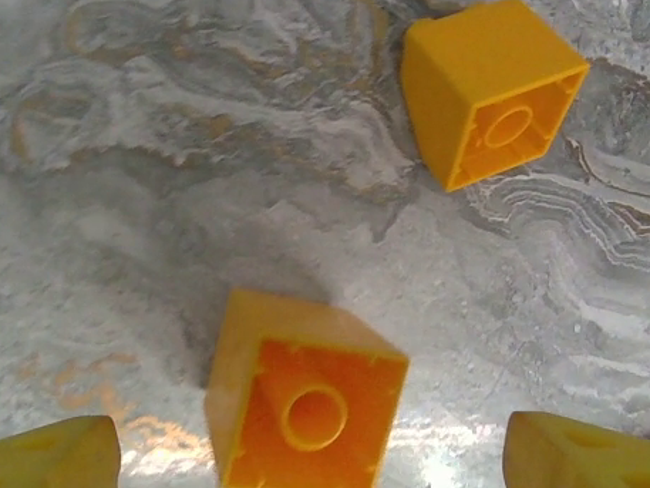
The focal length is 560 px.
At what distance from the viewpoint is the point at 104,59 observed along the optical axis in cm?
12.6

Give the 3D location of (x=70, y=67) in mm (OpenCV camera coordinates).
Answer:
(-58, -40, 124)

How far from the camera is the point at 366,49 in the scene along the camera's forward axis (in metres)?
0.144

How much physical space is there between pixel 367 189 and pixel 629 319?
0.324 ft

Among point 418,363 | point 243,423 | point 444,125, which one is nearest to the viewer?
point 243,423

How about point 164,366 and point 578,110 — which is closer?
point 164,366

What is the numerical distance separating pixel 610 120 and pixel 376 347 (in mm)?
111

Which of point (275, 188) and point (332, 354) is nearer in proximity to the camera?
point (332, 354)

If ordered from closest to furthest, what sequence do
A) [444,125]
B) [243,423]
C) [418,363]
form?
[243,423], [444,125], [418,363]

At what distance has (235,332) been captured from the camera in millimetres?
121

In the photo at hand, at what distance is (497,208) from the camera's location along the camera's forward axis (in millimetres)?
161

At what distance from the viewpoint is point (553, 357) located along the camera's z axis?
174mm

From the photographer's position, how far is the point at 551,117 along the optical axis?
14.2 cm

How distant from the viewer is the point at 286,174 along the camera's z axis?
14.2cm

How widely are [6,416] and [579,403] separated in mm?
165

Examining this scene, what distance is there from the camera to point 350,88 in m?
0.144

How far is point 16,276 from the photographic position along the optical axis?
0.417ft

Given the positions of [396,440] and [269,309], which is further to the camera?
[396,440]

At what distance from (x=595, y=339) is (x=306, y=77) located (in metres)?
0.121

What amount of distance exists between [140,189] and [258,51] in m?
0.044

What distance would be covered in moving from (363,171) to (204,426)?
0.079 meters

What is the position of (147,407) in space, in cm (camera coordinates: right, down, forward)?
(-4.5, 4.2, 14.0)

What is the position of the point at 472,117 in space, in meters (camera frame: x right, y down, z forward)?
(0.032, -0.028, 0.124)
